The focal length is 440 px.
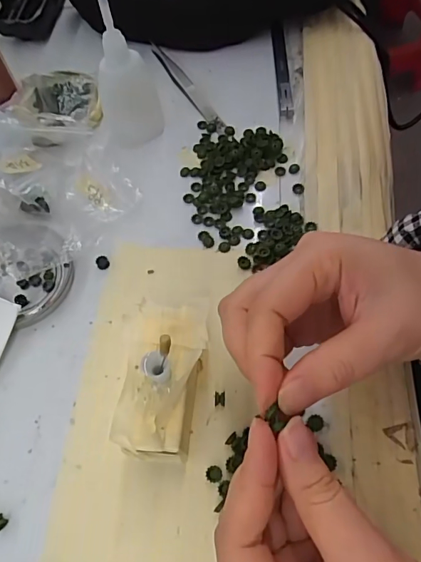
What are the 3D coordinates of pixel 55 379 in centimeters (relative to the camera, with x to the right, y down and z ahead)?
(-9.6, 6.2, 27.1)

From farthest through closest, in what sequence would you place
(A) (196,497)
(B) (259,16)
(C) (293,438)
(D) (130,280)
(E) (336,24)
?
1. (B) (259,16)
2. (E) (336,24)
3. (D) (130,280)
4. (A) (196,497)
5. (C) (293,438)

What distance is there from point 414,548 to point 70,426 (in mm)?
195

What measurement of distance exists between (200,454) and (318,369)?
101mm

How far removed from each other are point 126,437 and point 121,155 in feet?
0.734

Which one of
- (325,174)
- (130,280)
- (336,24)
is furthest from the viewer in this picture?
(336,24)

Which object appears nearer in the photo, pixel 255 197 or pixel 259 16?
pixel 255 197

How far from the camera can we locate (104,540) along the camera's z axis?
0.736 feet

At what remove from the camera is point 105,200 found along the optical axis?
13.07 inches

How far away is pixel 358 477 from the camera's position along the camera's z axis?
23.1 cm

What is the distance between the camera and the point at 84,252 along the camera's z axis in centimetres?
30.7

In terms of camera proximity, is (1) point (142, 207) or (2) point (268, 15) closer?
(1) point (142, 207)

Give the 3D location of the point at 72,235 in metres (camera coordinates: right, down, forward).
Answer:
(-0.098, -0.031, 0.315)

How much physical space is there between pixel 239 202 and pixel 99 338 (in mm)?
137

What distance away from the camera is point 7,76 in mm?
379

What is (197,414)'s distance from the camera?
0.253 m

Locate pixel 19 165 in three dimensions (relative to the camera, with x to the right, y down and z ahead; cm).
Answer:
(-13.7, -8.2, 31.9)

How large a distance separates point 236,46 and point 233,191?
16.8 centimetres

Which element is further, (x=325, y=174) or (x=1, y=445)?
(x=325, y=174)

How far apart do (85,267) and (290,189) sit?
0.517ft

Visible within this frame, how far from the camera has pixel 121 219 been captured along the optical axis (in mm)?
321

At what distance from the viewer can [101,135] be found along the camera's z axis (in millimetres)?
355

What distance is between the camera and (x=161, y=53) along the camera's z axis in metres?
0.406
